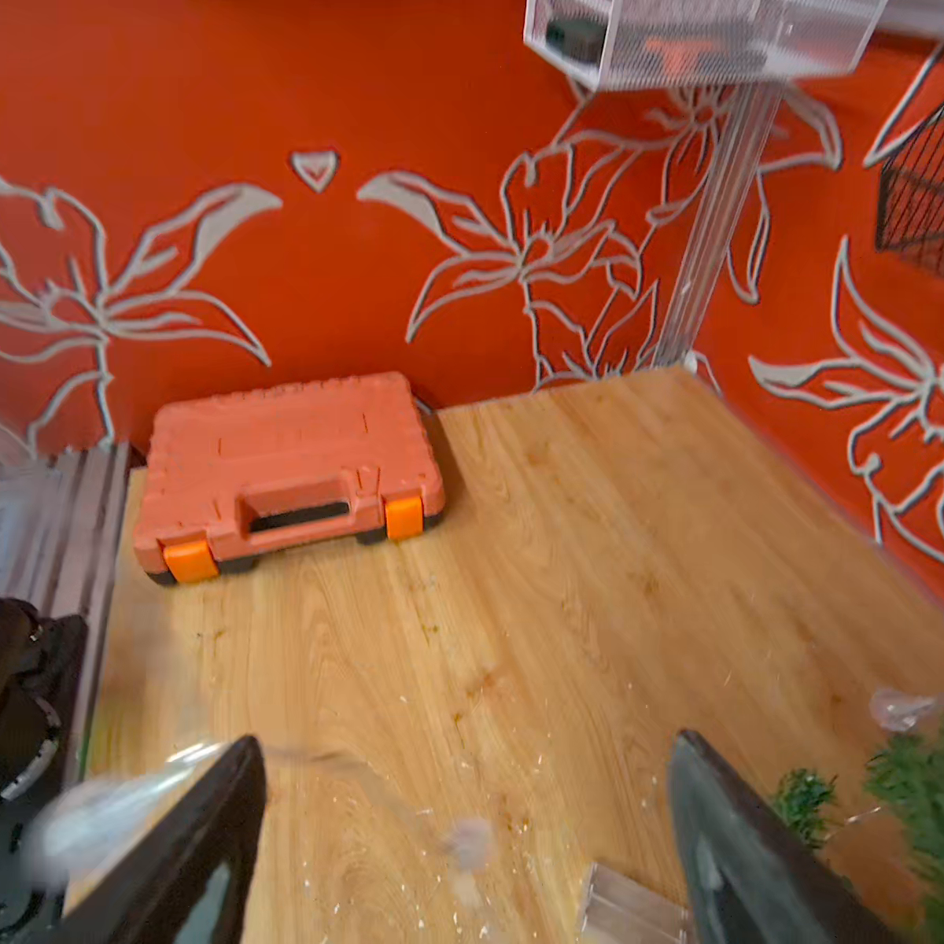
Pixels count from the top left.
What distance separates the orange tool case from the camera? Roughly 49.6 cm
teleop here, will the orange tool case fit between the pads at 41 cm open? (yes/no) Yes
